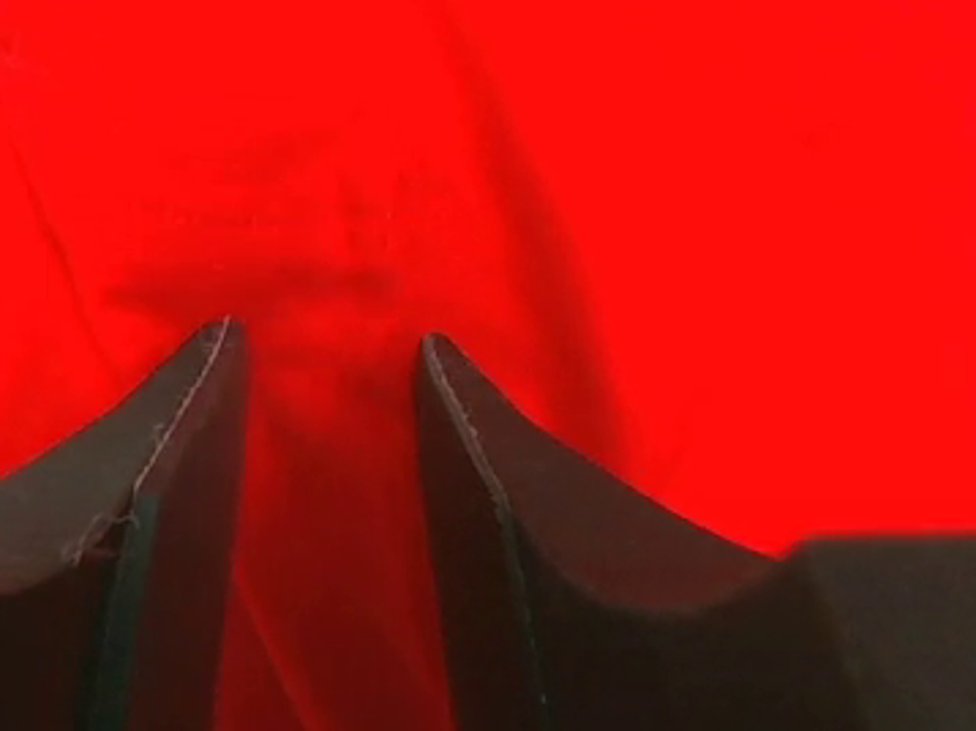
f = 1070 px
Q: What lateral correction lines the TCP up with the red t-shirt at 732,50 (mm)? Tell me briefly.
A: 61 millimetres right, roughly.
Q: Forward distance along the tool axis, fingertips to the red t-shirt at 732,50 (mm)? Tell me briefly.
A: Approx. 42 millimetres.
